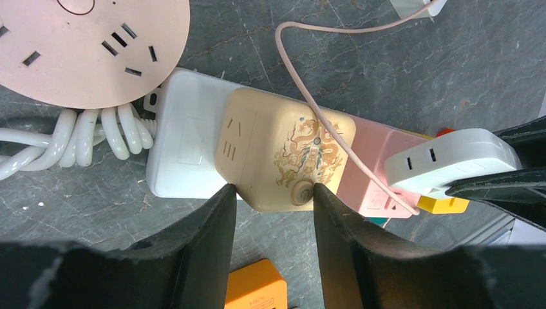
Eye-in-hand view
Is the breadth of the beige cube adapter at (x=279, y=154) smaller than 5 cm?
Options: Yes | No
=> No
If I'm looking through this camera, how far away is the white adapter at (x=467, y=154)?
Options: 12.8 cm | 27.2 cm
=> 12.8 cm
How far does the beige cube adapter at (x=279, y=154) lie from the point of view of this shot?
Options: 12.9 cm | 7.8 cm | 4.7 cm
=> 12.9 cm
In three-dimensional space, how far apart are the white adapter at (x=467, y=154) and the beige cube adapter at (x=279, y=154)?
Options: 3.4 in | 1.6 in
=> 3.4 in
